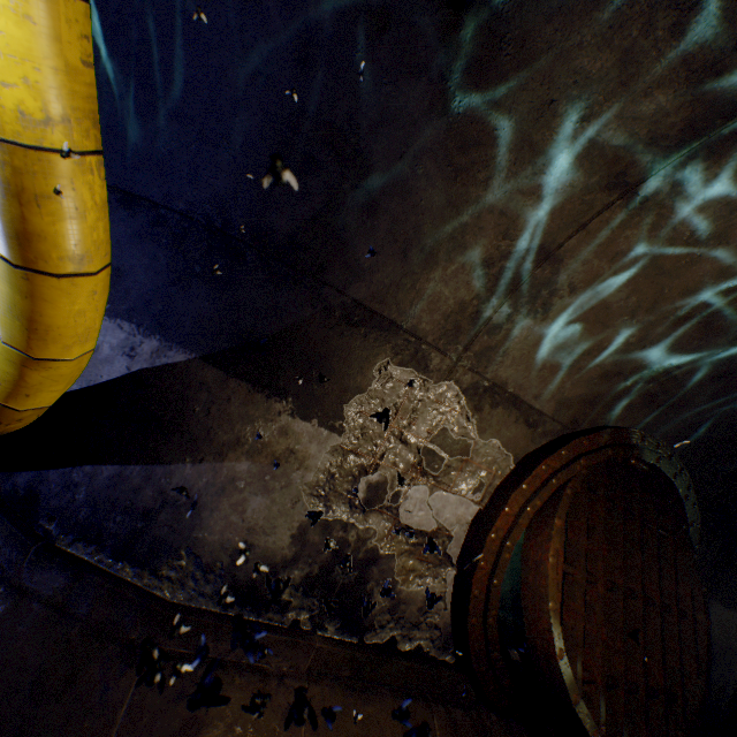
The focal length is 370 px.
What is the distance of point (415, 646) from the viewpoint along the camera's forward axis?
3.37 metres

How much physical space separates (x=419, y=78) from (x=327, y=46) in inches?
21.8

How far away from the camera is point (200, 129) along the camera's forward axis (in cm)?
254

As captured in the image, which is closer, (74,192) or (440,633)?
(74,192)

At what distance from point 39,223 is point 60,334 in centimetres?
56

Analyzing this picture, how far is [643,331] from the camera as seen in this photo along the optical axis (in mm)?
3051

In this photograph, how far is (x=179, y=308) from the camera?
8.79ft

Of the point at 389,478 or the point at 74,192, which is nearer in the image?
the point at 74,192

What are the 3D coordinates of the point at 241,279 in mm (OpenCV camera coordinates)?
(-921, -646, 2668)

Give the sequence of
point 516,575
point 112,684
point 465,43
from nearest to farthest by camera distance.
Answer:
point 465,43, point 112,684, point 516,575

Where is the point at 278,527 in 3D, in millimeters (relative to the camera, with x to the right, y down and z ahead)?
(-692, 1221, 2820)

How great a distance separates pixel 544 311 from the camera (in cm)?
295

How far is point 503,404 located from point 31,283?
3.24m

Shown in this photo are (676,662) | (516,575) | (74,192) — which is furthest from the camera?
(516,575)

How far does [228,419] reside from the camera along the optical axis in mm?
2682

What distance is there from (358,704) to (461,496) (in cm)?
180

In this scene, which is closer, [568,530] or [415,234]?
[415,234]

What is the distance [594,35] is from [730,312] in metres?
2.33

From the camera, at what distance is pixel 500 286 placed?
2807 mm

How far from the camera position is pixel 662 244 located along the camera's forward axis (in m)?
2.52

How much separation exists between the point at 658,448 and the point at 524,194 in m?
3.12

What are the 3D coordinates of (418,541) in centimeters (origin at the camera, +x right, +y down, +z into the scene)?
(44, 153, 326)

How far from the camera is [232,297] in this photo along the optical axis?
8.79 feet
